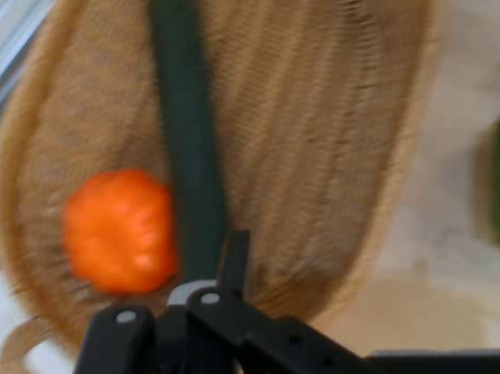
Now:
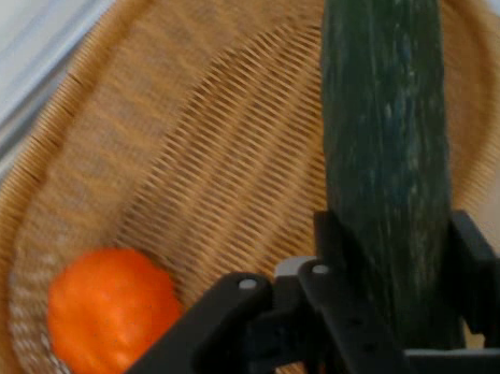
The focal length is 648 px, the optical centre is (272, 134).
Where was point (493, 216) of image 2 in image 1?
[446, 107]
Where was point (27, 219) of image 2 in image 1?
[24, 158]
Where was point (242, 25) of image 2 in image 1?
out of view
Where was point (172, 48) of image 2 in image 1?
out of view
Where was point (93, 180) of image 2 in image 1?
[81, 121]
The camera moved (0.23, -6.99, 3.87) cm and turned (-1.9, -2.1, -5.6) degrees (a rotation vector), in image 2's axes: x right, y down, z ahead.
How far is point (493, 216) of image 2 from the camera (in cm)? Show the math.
In image 1: (446, 107)
Lens distortion: small
Corrected for the turn = (446, 107) rotated by (1.9, 2.1, 5.6) degrees = (475, 104)
Shift in y = 104 - 216 = -112 px
Pixels from centre = 104 - 134 = -30 px
Depth = (focal length · move down - pixels from centre · move ahead) / shift = (648 · (-6.99) - (-30) · 3.87) / (-112) = (-4529.52 - (-116.1)) / (-112) = -4413.42 / (-112) = 39.4 cm
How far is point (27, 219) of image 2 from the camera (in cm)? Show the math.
In image 1: (24, 158)
Lens distortion: small
Corrected for the turn = (24, 158) rotated by (1.9, 2.1, 5.6) degrees = (51, 114)
Shift in y = 114 - 219 = -105 px
Pixels from centre = 114 - 134 = -20 px
Depth = (focal length · move down - pixels from centre · move ahead) / shift = (648 · (-6.99) - (-20) · 3.87) / (-105) = (-4529.52 - (-77.4)) / (-105) = -4452.12 / (-105) = 42.4 cm
